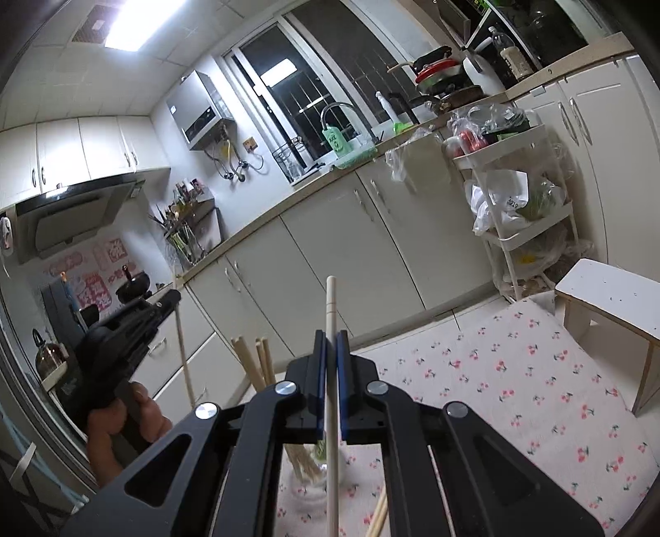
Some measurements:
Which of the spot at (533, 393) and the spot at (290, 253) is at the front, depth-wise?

the spot at (533, 393)

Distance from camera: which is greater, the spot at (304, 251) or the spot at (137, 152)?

the spot at (137, 152)

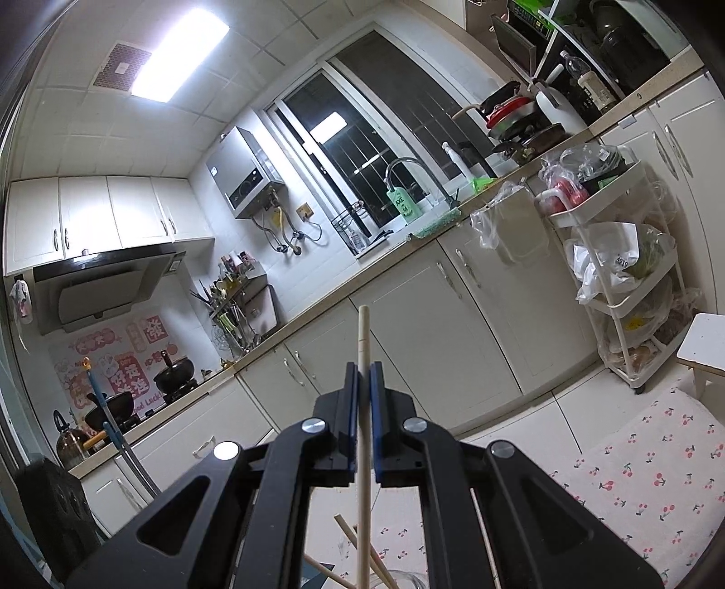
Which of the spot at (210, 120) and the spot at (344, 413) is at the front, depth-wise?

the spot at (344, 413)

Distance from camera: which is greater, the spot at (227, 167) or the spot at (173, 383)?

the spot at (227, 167)

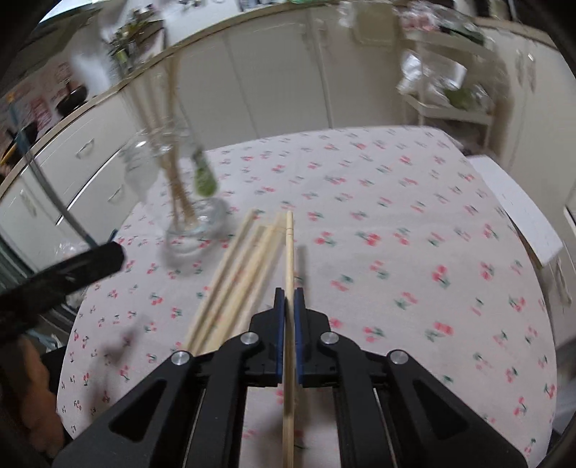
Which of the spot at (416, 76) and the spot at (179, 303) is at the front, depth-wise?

the spot at (179, 303)

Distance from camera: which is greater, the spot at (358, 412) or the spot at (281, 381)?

the spot at (281, 381)

